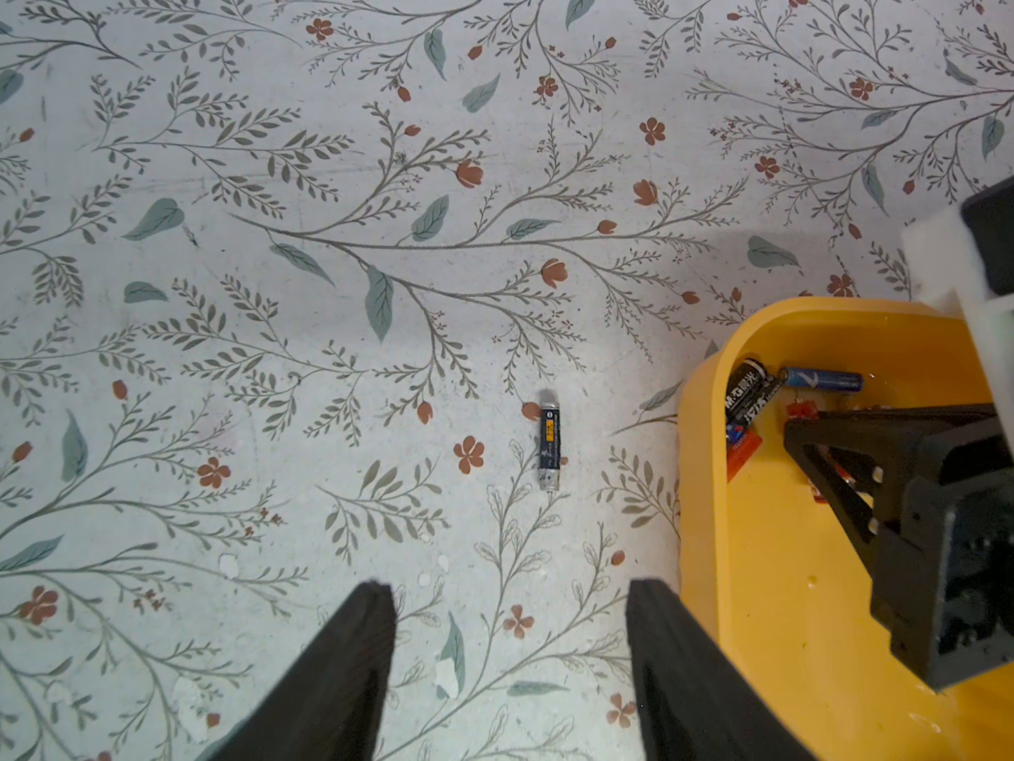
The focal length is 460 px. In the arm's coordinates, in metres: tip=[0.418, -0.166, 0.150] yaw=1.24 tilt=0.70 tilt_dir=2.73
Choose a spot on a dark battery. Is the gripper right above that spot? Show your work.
Dark battery: at (749, 376)
Where the gripper would land: (504, 515)
Gap right in the picture: about 0.129 m
Gap up in the picture: about 0.065 m
Picture right, in the arm's axes = (cos(yaw), sin(yaw)) = (cos(1.24), sin(1.24)) = (0.325, 0.946)
Picture up, in the arm's axes = (-sin(yaw), cos(yaw)) = (-0.946, 0.325)
Move = gap right * picture right + gap up * picture up = 0.129 * (0.325, 0.946) + 0.065 * (-0.946, 0.325) = (-0.020, 0.143) m
Goal = tip + move = (0.418, -0.166) + (-0.020, 0.143) = (0.398, -0.023) m
Distance to move = sqrt((-0.020)^2 + 0.143^2) = 0.144 m
Lined up (within 0.02 m)? 0.144 >= 0.02, so no
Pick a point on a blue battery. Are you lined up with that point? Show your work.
Blue battery: at (796, 376)
Where the gripper would land: (504, 515)
Gap right in the picture: about 0.157 m
Gap up in the picture: about 0.067 m
Picture right, in the arm's axes = (cos(yaw), sin(yaw)) = (cos(1.24), sin(1.24)) = (0.325, 0.946)
Picture up, in the arm's axes = (-sin(yaw), cos(yaw)) = (-0.946, 0.325)
Move = gap right * picture right + gap up * picture up = 0.157 * (0.325, 0.946) + 0.067 * (-0.946, 0.325) = (-0.012, 0.170) m
Goal = tip + move = (0.418, -0.166) + (-0.012, 0.170) = (0.406, 0.004) m
Distance to move = sqrt((-0.012)^2 + 0.170^2) = 0.170 m
Lined up (within 0.02 m)? 0.170 >= 0.02, so no
